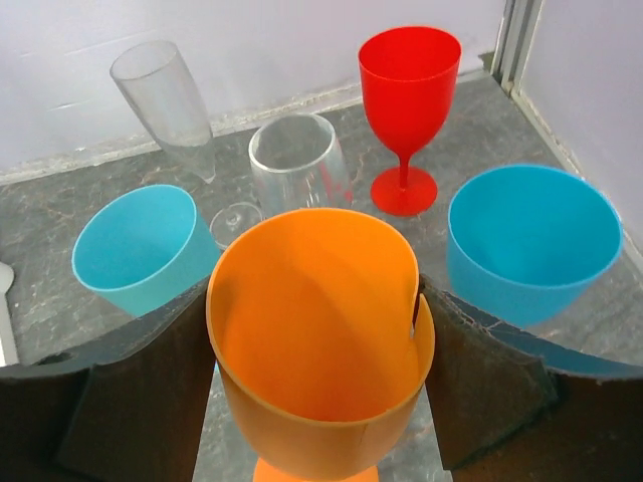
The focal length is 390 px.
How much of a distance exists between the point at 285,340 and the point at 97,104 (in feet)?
1.612

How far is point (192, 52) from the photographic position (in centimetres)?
47.8

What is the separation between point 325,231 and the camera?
0.158 m

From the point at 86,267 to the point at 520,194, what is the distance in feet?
0.914

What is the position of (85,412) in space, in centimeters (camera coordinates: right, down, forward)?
(-3.8, 2.7, 6.2)

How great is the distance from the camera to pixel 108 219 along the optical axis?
271 mm

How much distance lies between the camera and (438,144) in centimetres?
48.2

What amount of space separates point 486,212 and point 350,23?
35.3 cm

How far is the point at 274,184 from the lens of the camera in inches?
9.83

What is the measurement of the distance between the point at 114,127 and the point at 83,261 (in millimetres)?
359

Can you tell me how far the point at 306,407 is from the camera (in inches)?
7.14

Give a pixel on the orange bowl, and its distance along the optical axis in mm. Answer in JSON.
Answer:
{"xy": [316, 331], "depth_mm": 175}

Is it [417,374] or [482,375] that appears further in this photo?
[417,374]

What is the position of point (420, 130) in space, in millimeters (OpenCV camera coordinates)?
(85, -97, 336)

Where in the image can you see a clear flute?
[165,100]

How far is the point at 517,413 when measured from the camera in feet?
0.228

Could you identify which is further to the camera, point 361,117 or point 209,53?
point 361,117

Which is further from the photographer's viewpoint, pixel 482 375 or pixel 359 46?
pixel 359 46

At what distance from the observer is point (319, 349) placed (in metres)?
0.178
